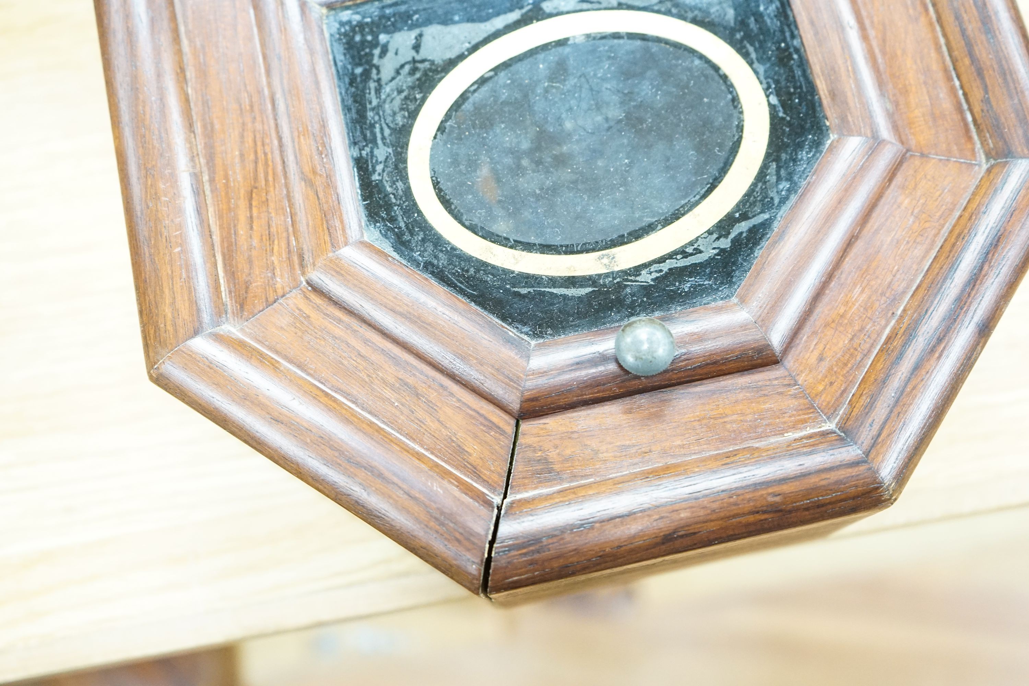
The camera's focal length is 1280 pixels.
Input: the round metal knob seen at column 644, row 346 how wide
Output: My estimate is 0.5 inches.
Input: Compute the norm of the vector from the round metal knob seen at column 644, row 346 to the oval glass center seen at column 588, row 143.
Output: Straight line: 2.3 inches.
Input: What would the brass ring seen at column 568, row 31 measure tip to tip?
Output: Estimated 3.4 inches.
Input: Length of the oval glass center seen at column 588, row 143 (longest side)?
Output: Roughly 2.9 inches at its longest.
